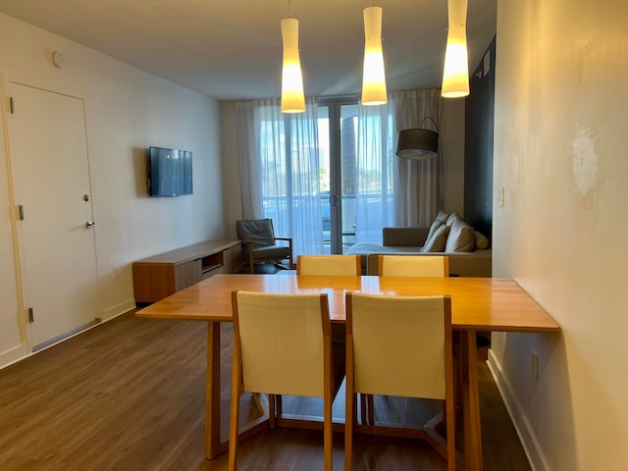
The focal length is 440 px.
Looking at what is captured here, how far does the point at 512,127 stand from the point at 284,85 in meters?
1.29

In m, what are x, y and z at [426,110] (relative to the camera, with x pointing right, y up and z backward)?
(1.58, 1.76, -6.13)

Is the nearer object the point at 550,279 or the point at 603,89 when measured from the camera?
the point at 603,89

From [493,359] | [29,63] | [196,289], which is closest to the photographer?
[196,289]

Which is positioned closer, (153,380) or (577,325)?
(577,325)

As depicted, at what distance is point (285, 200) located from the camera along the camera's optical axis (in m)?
6.76

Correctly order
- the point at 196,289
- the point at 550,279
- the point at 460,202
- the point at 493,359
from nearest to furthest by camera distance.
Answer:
the point at 550,279, the point at 196,289, the point at 493,359, the point at 460,202

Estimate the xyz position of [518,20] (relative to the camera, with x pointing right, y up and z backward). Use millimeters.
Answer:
(1094, 1152, -2326)

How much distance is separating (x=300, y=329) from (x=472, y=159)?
4.29 metres

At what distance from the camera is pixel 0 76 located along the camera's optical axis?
318 cm

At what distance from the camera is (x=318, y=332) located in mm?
1739

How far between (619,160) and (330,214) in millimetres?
5552

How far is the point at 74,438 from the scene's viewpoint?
89.1 inches

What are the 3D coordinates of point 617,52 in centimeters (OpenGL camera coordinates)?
(81, 49, -116)

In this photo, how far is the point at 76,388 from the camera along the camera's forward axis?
9.30ft

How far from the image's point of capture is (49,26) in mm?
3516

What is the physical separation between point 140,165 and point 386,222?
134 inches

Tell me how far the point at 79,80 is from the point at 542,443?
173 inches

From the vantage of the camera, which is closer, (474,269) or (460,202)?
(474,269)

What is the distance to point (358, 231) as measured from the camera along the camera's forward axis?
255 inches

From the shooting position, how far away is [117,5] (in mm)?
3180

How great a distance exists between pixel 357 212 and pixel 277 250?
1321 mm

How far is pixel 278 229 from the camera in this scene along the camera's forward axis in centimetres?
684
